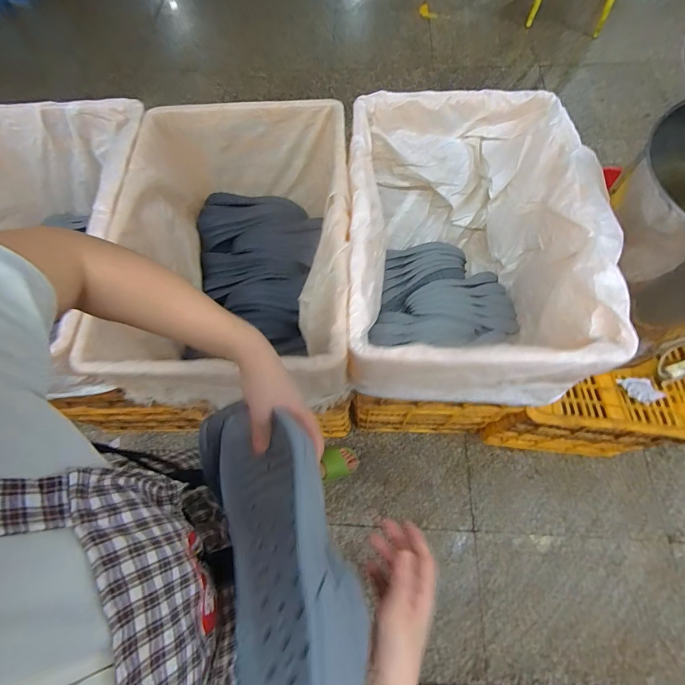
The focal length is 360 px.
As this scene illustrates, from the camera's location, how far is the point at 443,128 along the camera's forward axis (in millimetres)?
879

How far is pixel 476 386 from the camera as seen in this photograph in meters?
0.67

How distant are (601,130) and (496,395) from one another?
2.11m

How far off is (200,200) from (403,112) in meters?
0.63

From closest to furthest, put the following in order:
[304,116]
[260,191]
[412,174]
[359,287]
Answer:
[359,287]
[304,116]
[412,174]
[260,191]

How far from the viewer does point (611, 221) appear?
69.0cm

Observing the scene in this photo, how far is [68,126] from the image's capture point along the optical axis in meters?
0.93

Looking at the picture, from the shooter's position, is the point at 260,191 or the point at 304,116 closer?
the point at 304,116

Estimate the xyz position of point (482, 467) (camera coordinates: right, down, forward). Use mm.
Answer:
(492, 440, 1264)

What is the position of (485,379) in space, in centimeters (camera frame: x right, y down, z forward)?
(25.1, 6.5, 63.3)

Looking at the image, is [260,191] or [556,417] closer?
[556,417]

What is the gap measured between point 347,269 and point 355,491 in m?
0.89

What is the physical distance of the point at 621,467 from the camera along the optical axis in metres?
1.27

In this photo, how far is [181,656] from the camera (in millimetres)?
223

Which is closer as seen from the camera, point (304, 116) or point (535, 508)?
point (304, 116)

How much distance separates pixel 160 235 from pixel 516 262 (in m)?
0.88

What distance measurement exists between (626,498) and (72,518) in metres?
1.59

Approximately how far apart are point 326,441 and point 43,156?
1193 millimetres

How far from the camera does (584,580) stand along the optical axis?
1.13m

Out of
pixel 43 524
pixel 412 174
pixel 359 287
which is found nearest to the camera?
pixel 43 524

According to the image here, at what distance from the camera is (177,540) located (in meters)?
0.27

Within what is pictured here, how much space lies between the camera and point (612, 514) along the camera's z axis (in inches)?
47.32

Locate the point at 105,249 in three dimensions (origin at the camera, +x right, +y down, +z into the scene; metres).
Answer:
(-0.227, -0.089, 0.344)
